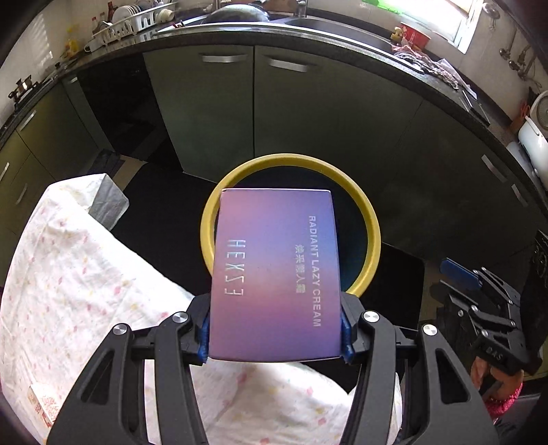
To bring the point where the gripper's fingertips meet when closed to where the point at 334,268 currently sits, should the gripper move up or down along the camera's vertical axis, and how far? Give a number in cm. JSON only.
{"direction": "up", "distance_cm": 1.8}

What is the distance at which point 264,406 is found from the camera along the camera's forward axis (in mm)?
127

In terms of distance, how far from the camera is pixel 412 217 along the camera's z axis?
65.6 centimetres

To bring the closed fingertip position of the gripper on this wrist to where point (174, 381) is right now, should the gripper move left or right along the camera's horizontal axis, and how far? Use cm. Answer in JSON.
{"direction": "left", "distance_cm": 2.8}

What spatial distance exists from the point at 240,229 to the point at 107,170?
154.8 cm

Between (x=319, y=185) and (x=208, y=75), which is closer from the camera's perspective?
(x=319, y=185)

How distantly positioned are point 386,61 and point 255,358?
50.4 centimetres

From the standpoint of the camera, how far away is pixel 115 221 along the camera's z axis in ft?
1.275

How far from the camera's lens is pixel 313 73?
37.9cm

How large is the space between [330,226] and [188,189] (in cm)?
105.0

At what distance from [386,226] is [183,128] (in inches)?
35.28

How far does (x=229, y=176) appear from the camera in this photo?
0.906 ft

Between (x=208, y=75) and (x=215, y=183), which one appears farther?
(x=215, y=183)

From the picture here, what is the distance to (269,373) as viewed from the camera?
0.142m

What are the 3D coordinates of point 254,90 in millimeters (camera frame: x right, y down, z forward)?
(-46, -357, 474)

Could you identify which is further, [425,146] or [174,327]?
[425,146]

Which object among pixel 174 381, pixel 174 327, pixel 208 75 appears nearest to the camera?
pixel 174 381

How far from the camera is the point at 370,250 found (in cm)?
24.8

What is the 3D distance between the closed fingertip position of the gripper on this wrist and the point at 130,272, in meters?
0.144

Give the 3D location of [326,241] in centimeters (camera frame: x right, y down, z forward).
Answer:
(2.2, 0.7, 8.3)

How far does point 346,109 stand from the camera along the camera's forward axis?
0.434m

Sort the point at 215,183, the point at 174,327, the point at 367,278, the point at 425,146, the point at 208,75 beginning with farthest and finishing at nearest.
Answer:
the point at 215,183, the point at 208,75, the point at 425,146, the point at 367,278, the point at 174,327

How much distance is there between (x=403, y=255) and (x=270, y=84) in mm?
967

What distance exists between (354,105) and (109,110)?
107.7 centimetres

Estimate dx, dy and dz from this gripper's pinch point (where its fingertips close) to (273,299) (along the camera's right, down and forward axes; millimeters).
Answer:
(1, -8, -58)

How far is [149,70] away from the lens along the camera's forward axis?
467mm

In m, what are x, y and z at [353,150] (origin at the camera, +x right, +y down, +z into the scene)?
(0.229, -0.210, 0.535)
